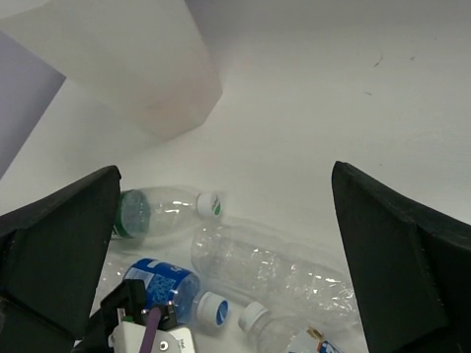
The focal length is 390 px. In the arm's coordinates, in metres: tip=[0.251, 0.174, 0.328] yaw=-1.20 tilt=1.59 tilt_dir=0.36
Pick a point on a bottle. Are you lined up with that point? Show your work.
Bottle: pixel (174, 283)
Where the gripper would land, going straight down: (366, 339)
Offset right in the picture ~ -0.175 m
Offset up in the picture ~ 0.058 m
Picture right, in the arm's axes = (cos(yaw), sin(yaw)) = (cos(-1.20), sin(-1.20)) = (0.362, -0.932)
Picture up, in the arm's axes = (-sin(yaw), cos(yaw)) = (0.932, 0.362)
Move = offset right * picture right + offset up * picture up = -0.175 * (0.362, -0.932) + 0.058 * (0.932, 0.362) = (-0.009, 0.184) m
Goal = tip + move = (0.251, 0.174) + (-0.009, 0.184) = (0.242, 0.358) m
Distance to move = sqrt((-0.009)**2 + 0.184**2) = 0.184 m
Lined up (within 0.02 m)? 0.184 >= 0.02, so no
